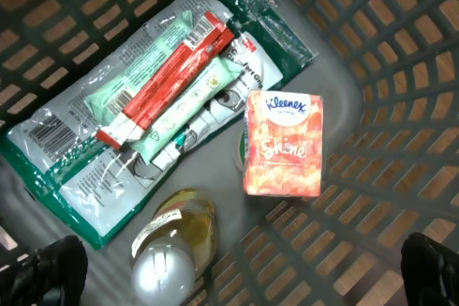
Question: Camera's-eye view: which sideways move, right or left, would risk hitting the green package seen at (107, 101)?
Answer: left

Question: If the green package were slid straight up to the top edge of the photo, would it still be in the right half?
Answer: no

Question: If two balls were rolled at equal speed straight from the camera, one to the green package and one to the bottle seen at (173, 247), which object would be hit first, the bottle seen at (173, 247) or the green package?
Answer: the bottle

